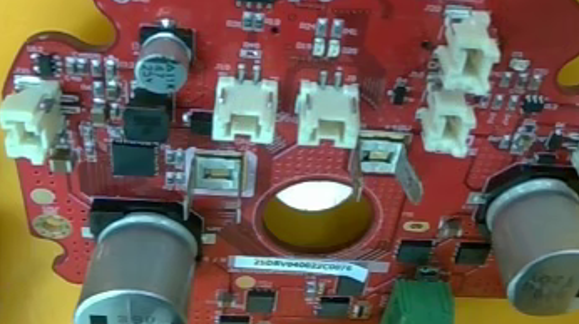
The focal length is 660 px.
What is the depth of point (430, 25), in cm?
8.7
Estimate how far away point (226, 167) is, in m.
0.099
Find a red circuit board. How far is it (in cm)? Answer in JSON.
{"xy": [392, 22], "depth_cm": 8.6}
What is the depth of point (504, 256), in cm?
10.0
